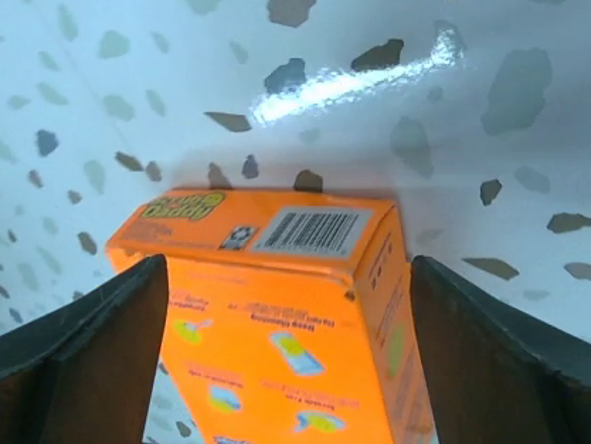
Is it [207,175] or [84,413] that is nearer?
[84,413]

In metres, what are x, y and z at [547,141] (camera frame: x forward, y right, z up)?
(0.157, 0.072, 0.023)

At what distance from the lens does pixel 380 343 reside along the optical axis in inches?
7.23

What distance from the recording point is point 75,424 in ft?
0.288

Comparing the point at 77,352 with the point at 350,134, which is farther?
the point at 350,134

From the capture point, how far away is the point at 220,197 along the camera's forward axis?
0.709ft

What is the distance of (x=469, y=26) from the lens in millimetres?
147

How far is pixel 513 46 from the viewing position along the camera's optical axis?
0.146 metres

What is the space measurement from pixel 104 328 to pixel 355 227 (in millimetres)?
95

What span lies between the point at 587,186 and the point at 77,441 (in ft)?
0.480

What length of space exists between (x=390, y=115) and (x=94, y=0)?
0.112 m

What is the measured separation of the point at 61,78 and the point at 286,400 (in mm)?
157

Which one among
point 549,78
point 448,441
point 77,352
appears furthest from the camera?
point 549,78

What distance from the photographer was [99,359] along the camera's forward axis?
3.86 inches

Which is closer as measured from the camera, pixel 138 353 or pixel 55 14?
pixel 138 353

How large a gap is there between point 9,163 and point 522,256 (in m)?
0.242

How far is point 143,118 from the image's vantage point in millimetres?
219

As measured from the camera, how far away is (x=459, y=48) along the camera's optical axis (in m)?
0.152

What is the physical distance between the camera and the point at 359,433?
0.210 m

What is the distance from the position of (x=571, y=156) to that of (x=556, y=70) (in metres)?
0.027

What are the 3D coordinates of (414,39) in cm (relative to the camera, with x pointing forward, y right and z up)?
(15.5, 3.3, 5.2)

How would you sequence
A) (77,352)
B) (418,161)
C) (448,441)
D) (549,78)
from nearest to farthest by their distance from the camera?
(77,352)
(448,441)
(549,78)
(418,161)

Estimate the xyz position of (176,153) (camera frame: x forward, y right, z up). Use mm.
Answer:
(223, -48, 27)
